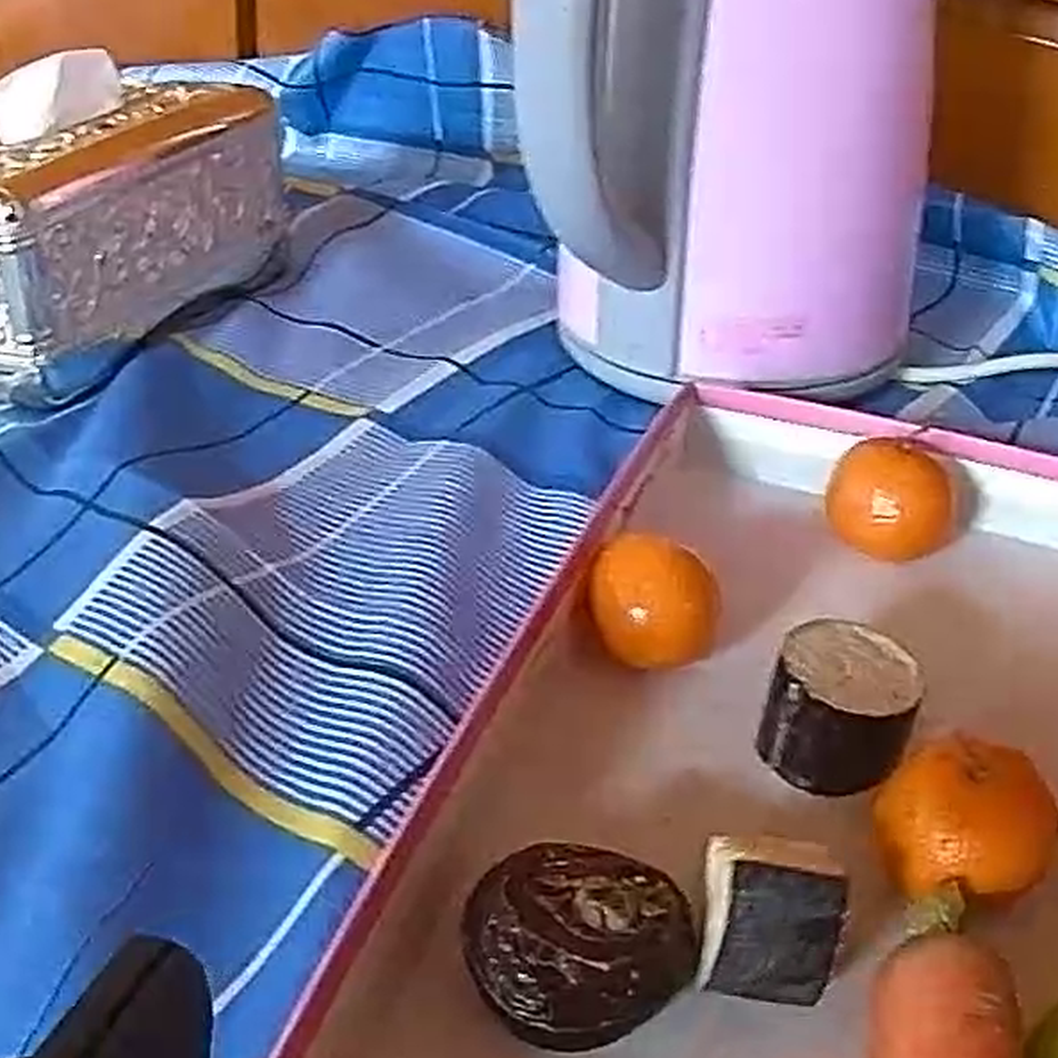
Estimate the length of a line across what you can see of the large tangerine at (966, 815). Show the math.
Physical size ≈ 3.3 cm
Edge pixels: (963, 899), (970, 738)
Size in the image = √((970 − 963)² + (899 − 738)²) = 161 px
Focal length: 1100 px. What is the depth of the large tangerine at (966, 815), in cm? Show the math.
Depth = focal length × physical size / size in the image = 1100 × 3.3 / 161 = 22.5 cm
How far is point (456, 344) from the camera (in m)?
0.43
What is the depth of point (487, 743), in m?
0.23
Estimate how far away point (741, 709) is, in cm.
27.4
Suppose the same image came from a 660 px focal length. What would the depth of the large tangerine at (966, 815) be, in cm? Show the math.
Depth = focal length × physical size / size in the image = 660 × 3.3 / 161 = 13.5 cm
